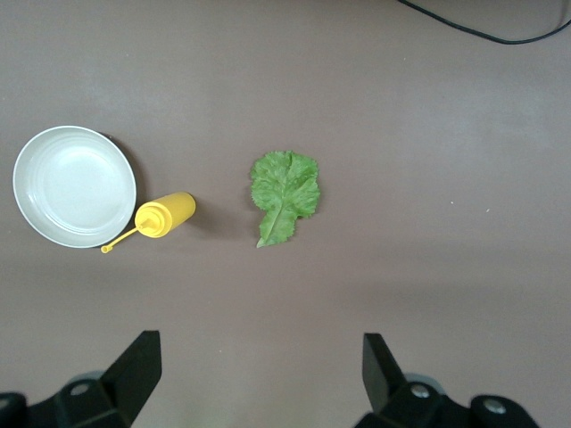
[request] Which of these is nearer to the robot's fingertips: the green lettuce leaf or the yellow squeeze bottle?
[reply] The yellow squeeze bottle is the nearer one.
